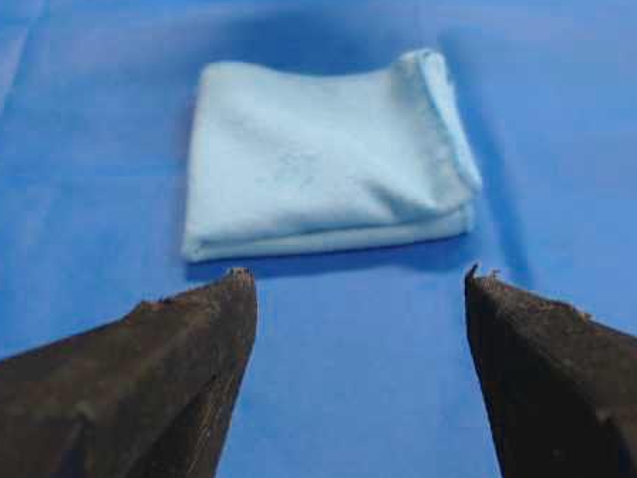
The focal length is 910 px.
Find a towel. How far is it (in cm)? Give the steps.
Location: (306, 164)
Opposite edges: (190, 163), (466, 143)
Size in the image = √((466 - 190)² + (163 - 143)²) = 277 px
Real size ≈ 14.3 cm
Depth = focal length × real size / size in the image = 910 × 14.3 / 277 = 47.0 cm
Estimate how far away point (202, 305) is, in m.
0.137
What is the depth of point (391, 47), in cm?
57.8
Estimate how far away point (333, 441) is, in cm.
36.2
